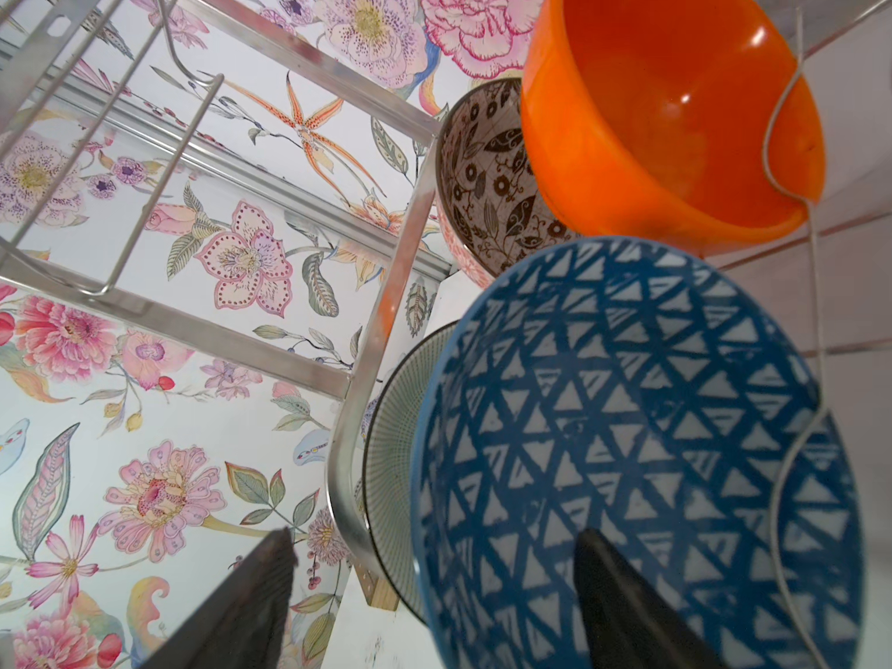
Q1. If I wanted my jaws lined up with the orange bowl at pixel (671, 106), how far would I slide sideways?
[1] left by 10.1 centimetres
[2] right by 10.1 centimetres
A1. [2] right by 10.1 centimetres

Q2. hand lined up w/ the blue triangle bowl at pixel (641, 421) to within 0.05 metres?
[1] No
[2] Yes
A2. [1] No

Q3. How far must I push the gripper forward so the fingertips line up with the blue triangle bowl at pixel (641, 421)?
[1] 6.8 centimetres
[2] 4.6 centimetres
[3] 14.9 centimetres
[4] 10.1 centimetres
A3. [2] 4.6 centimetres

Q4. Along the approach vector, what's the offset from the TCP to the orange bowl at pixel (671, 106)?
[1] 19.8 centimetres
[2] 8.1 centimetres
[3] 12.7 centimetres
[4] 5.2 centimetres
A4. [3] 12.7 centimetres

